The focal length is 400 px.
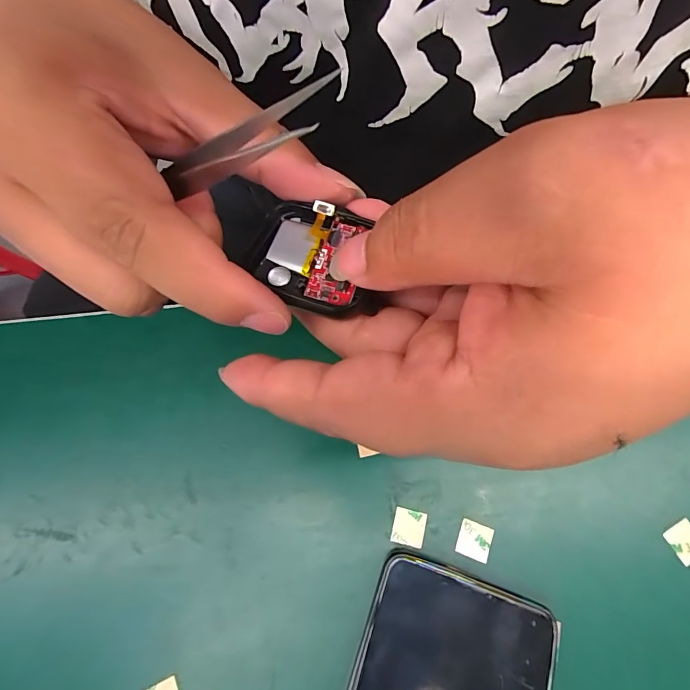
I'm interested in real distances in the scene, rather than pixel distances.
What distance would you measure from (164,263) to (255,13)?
5.40 inches

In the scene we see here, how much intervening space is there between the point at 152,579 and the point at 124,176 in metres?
0.188

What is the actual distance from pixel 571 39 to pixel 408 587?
0.762 feet

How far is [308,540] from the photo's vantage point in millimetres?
205

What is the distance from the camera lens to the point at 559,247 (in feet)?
0.220

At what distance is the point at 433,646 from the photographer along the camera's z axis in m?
0.178

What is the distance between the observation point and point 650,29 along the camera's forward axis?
12.5 cm

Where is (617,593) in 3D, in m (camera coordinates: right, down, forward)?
(0.127, 0.114, 0.186)

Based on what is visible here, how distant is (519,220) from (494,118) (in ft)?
0.444

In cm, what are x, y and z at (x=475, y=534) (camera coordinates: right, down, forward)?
(6.4, 9.0, 19.7)

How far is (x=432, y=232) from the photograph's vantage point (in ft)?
0.276

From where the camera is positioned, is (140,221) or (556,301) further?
(140,221)

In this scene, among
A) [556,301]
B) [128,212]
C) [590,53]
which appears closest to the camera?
[556,301]

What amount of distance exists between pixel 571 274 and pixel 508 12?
12.9cm

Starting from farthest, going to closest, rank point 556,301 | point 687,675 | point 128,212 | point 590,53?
1. point 687,675
2. point 590,53
3. point 128,212
4. point 556,301

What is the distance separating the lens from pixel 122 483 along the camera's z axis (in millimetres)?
221

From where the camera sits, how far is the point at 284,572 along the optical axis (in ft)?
0.656

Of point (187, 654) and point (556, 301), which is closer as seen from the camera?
point (556, 301)

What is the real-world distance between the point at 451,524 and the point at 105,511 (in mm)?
171

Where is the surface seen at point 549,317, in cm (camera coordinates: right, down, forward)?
(3.7, -0.5, 6.9)

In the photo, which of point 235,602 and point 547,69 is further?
point 235,602

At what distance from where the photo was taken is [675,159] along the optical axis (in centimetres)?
5.9

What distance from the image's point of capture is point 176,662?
195 millimetres
